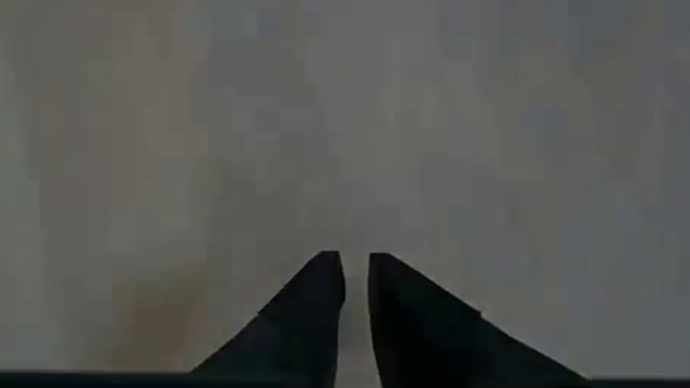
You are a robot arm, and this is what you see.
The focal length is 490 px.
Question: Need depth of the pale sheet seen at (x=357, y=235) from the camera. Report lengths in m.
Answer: 0.140

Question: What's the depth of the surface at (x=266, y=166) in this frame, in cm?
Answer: 14.0

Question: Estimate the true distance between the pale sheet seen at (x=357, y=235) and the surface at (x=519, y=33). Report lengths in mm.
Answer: 81

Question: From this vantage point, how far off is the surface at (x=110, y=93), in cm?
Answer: 13.7

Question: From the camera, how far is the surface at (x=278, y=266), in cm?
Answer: 13.6

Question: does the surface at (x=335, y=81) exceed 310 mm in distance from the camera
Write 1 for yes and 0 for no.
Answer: 0

